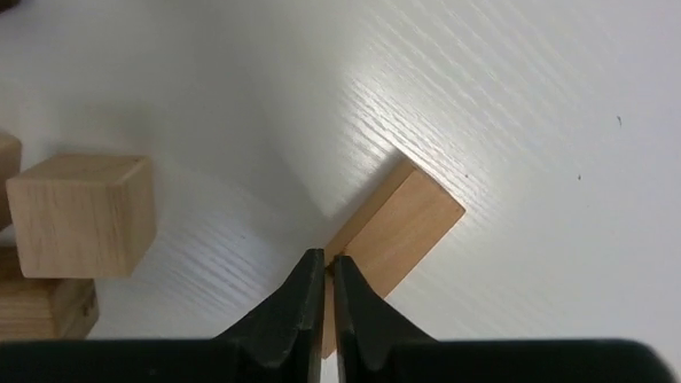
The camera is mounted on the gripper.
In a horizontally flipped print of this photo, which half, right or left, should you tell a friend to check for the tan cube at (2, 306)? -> right
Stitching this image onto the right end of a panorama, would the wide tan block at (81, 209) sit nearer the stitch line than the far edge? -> yes
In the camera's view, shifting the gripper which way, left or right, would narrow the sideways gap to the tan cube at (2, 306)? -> left
